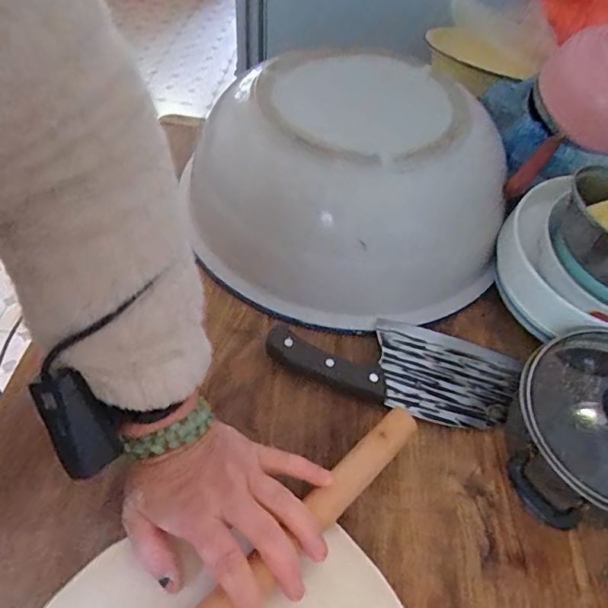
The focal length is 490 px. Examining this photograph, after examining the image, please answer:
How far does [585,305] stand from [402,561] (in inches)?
9.97

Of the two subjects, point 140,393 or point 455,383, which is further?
point 455,383

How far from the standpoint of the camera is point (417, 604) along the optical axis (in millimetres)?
341

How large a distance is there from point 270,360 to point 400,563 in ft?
0.622

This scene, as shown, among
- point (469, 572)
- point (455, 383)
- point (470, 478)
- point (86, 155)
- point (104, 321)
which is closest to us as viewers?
point (86, 155)

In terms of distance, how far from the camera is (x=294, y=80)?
0.527 meters

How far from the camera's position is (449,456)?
40.7 cm

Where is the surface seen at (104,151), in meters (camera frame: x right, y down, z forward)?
(-0.105, -0.080, 0.254)

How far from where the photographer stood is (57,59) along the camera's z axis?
215mm

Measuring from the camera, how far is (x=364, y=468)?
0.357m

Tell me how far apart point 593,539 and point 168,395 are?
1.102 ft

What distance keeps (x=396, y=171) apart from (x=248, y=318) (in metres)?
0.196

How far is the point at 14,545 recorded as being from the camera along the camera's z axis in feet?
1.141

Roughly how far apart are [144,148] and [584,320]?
369 mm

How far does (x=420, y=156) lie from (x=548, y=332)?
0.197 m

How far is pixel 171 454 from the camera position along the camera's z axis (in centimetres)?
34.1

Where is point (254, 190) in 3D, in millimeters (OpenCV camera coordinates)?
(-46, -107, 455)

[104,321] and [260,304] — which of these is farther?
[260,304]

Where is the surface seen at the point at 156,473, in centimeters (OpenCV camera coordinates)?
(-10.1, 11.6, 33.3)

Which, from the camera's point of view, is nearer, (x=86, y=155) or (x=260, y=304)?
(x=86, y=155)

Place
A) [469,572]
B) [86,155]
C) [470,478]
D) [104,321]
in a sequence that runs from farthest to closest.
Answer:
[470,478] > [469,572] > [104,321] > [86,155]

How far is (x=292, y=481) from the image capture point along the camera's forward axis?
350mm

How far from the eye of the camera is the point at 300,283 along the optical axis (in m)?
0.468
